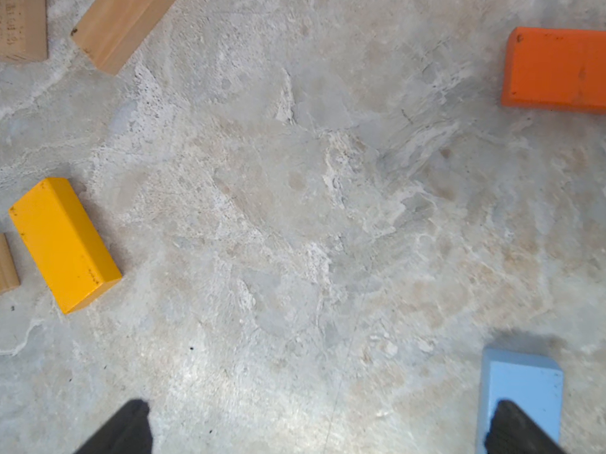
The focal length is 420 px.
How far to the left or right of where the gripper is pointing is the light blue block located at x=522, y=382? [centimetres]
right: 8.3 centimeters
depth of the light blue block located at x=522, y=382
[centimetres]
around 17.6 centimeters
